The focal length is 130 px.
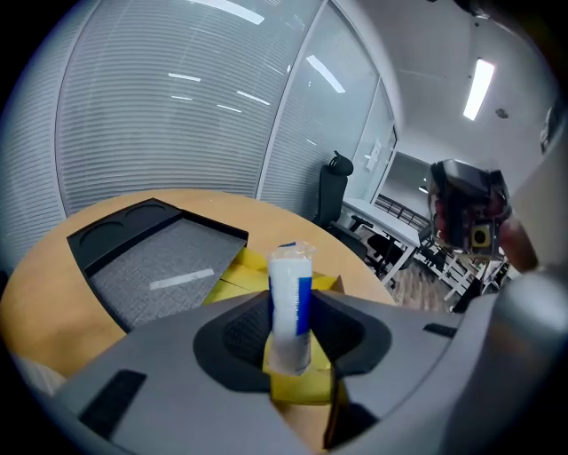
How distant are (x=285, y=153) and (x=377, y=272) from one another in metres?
1.670

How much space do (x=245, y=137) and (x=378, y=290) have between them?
2.771 ft

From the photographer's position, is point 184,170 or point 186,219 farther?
point 184,170

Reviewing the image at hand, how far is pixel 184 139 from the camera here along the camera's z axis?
44.5 cm

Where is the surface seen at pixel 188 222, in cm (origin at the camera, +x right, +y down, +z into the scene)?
(-18.5, -0.8, 22.4)

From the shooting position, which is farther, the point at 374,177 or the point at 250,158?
the point at 374,177

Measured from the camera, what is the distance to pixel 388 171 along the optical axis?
249.9 cm

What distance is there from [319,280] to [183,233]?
258 mm

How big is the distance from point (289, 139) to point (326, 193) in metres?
0.493

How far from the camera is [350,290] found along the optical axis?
272mm

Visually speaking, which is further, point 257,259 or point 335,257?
point 335,257

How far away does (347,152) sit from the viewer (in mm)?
1219

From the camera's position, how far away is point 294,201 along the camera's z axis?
1.101 m

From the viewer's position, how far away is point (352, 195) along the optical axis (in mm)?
1863

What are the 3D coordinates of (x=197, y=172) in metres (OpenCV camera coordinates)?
(-0.429, -0.262, 0.560)

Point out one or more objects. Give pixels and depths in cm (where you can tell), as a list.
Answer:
- yellow box [237,271]: 23.4 cm
- lid [151,254]

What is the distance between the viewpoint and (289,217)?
559 mm

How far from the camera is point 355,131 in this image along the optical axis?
3.643ft
